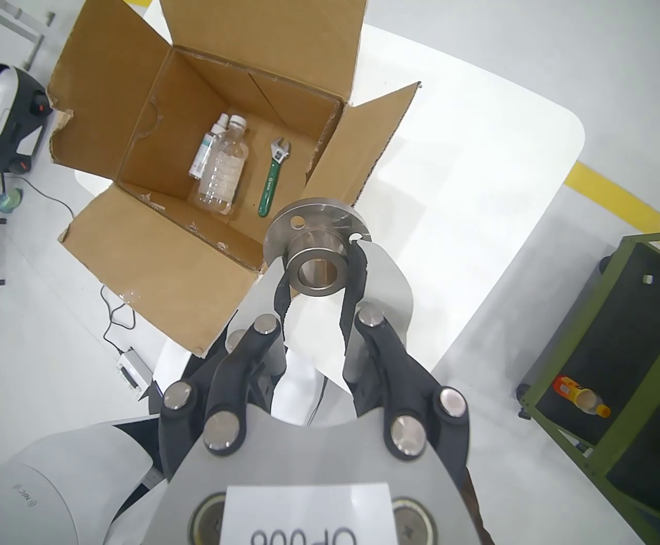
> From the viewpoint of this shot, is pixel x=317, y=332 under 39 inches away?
Yes
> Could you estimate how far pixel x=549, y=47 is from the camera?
Maybe 87.0 centimetres.
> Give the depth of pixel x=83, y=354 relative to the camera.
Roughly 140.3 centimetres.
